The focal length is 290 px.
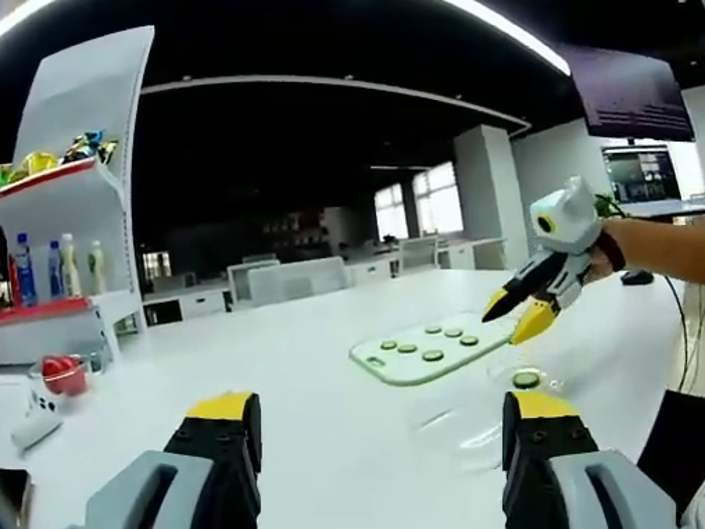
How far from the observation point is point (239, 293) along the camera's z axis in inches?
86.98

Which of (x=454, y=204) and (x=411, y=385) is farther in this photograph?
(x=454, y=204)

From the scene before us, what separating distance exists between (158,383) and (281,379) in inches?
9.49

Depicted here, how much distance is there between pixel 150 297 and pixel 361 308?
2.428 meters

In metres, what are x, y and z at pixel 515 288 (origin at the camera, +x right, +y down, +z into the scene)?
(0.192, 0.030, 0.310)

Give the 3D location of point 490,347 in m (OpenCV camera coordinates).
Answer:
(0.206, 0.129, 0.397)

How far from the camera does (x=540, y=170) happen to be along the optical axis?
4158 mm

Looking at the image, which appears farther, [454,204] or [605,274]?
[454,204]

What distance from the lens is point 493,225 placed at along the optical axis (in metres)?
4.141

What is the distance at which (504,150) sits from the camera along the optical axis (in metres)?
4.093

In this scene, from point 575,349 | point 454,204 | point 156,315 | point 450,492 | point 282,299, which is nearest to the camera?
point 450,492

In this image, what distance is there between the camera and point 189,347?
0.634 metres

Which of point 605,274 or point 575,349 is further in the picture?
point 575,349

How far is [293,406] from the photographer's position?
1.104 ft

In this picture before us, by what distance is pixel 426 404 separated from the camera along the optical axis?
0.966 ft

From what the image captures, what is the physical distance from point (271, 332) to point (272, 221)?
3695 millimetres

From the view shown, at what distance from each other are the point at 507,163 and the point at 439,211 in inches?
62.97

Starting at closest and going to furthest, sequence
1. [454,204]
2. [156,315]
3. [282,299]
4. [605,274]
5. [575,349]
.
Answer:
[605,274], [575,349], [282,299], [156,315], [454,204]

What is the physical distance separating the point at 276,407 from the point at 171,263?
13.144 ft

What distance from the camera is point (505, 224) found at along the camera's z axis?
404.2 centimetres

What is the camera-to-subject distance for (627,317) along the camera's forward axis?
326mm

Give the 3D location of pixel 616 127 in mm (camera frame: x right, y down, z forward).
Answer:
(813, -424, 553)

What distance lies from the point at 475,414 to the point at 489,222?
4505 mm
